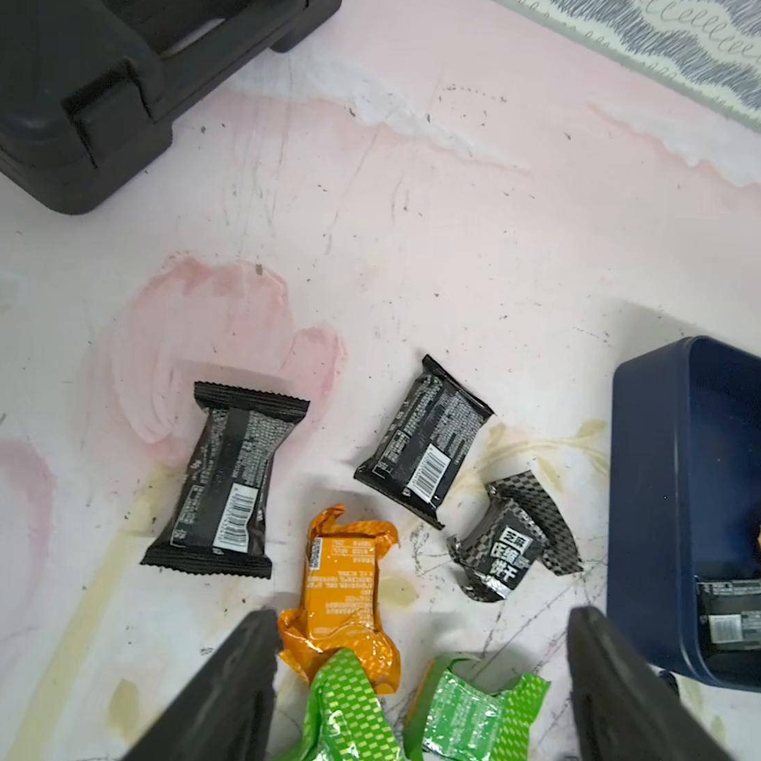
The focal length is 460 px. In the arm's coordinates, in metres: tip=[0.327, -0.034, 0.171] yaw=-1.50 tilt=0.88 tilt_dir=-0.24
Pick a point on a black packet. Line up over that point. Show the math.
Black packet: at (214, 534)
Where the gripper would land: (320, 590)
Offset right in the image ≈ -0.049 m
Offset up in the image ≈ 0.022 m
Image right, in the arm's axes = (cos(yaw), sin(yaw)) = (cos(-1.50), sin(-1.50)) = (0.071, -0.997)
Image up, in the arm's axes = (-sin(yaw), cos(yaw)) = (0.997, 0.071)
Move = offset right · image right + offset up · image up = -0.049 · (0.071, -0.997) + 0.022 · (0.997, 0.071) = (0.018, 0.050) m
Target = tip + move = (0.327, -0.034) + (0.018, 0.050) = (0.345, 0.016) m
Distance to move = √(0.018² + 0.050²) = 0.053 m
Lined up already (within 0.02 m)? 0.053 ≥ 0.02, so no
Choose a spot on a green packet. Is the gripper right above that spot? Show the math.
Green packet: at (466, 724)
Where the gripper would land: (320, 590)
Offset right in the image ≈ 0.074 m
Offset up in the image ≈ -0.056 m
Image right, in the arm's axes = (cos(yaw), sin(yaw)) = (cos(-1.50), sin(-1.50)) = (0.071, -0.997)
Image up, in the arm's axes = (-sin(yaw), cos(yaw)) = (0.997, 0.071)
Move = offset right · image right + offset up · image up = 0.074 · (0.071, -0.997) + (-0.056) · (0.997, 0.071) = (-0.051, -0.078) m
Target = tip + move = (0.327, -0.034) + (-0.051, -0.078) = (0.276, -0.112) m
Distance to move = √((-0.051)² + (-0.078)²) = 0.093 m
Lined up (within 0.02 m)? 0.093 ≥ 0.02, so no
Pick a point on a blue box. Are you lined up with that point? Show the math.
Blue box: at (715, 411)
Where the gripper would land: (320, 590)
Offset right in the image ≈ 0.297 m
Offset up in the image ≈ 0.113 m
Image right, in the arm's axes = (cos(yaw), sin(yaw)) = (cos(-1.50), sin(-1.50)) = (0.071, -0.997)
Image up, in the arm's axes = (-sin(yaw), cos(yaw)) = (0.997, 0.071)
Move = offset right · image right + offset up · image up = 0.297 · (0.071, -0.997) + 0.113 · (0.997, 0.071) = (0.134, -0.288) m
Target = tip + move = (0.327, -0.034) + (0.134, -0.288) = (0.461, -0.322) m
Distance to move = √(0.134² + (-0.288)²) = 0.318 m
Lined up (within 0.02 m)? 0.318 ≥ 0.02, so no
